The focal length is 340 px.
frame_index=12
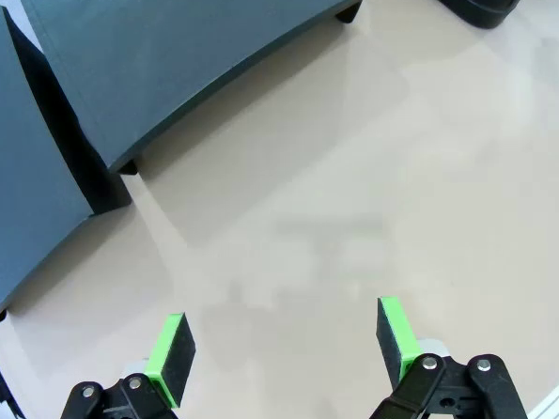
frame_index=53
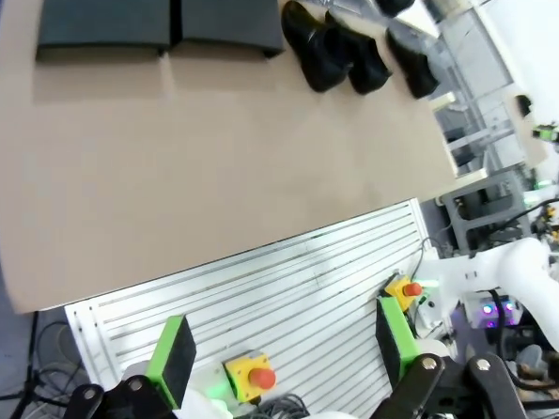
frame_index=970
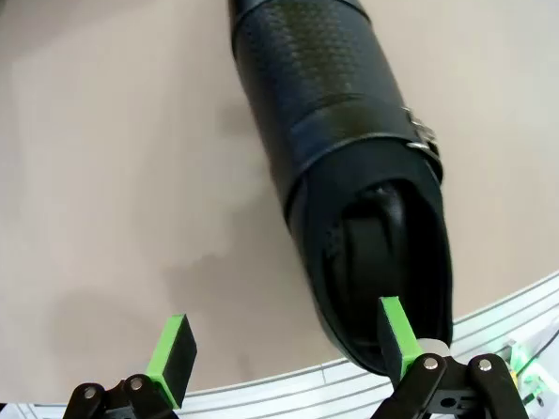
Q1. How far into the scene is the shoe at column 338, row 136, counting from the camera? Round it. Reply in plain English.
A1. The z-distance from the camera to the shoe at column 338, row 136 is 5 inches.

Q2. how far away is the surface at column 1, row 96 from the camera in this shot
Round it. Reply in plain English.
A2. The surface at column 1, row 96 has a depth from the camera of 7 inches.

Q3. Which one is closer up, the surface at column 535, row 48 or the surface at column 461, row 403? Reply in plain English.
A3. Of the surface at column 535, row 48 and the surface at column 461, row 403, the camera is closer to the surface at column 461, row 403.

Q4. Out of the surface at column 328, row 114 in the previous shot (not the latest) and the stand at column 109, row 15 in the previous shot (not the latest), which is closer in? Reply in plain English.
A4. Looking at the surface at column 328, row 114 in the previous shot (not the latest) and the stand at column 109, row 15 in the previous shot (not the latest), the camera sits closer to the stand at column 109, row 15 in the previous shot (not the latest).

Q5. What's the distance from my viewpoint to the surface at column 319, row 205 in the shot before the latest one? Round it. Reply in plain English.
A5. The camera depth at the surface at column 319, row 205 in the shot before the latest one is 26 inches.

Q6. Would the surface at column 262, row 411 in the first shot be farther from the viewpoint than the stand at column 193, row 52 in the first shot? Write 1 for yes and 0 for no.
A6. 1

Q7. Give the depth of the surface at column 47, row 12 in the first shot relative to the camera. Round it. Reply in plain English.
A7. The distance between the lens and the surface at column 47, row 12 in the first shot is 8 inches.

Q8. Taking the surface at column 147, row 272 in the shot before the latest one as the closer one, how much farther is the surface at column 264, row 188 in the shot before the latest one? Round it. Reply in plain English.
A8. The depth of the surface at column 264, row 188 in the shot before the latest one exceeds that of the surface at column 147, row 272 in the shot before the latest one by 6 inches.

